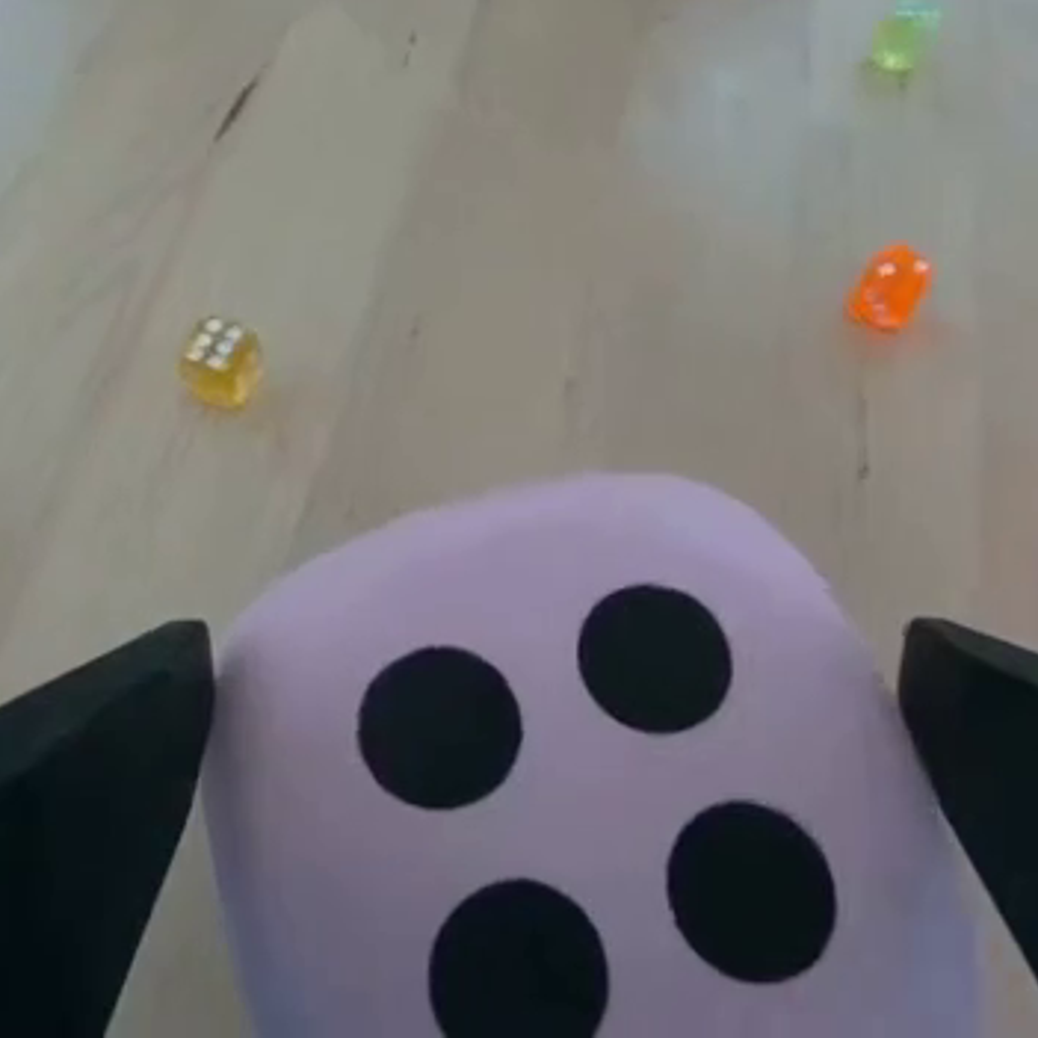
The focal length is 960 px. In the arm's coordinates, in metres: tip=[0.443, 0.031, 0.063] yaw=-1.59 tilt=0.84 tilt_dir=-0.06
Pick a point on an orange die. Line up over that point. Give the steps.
Orange die: at (891, 288)
Spot straight below the gripper: (563, 679)
Error right in the image ≈ 0.088 m
Error up in the image ≈ 0.113 m
Image right, in the arm's axes = (cos(yaw), sin(yaw)) = (cos(-1.59), sin(-1.59)) = (-0.019, -1.000)
Image up, in the arm's axes = (-sin(yaw), cos(yaw)) = (1.000, -0.019)
Move = error right × image right + error up × image up = 0.088 × (-0.019, -1.000) + 0.113 × (1.000, -0.019) = (0.111, -0.090) m
Goal = tip + move = (0.443, 0.031) + (0.111, -0.090) = (0.554, -0.059) m
Distance to move = √(0.111² + (-0.090)²) = 0.143 m
Already lined up (within 0.02 m)? 0.143 ≥ 0.02, so no
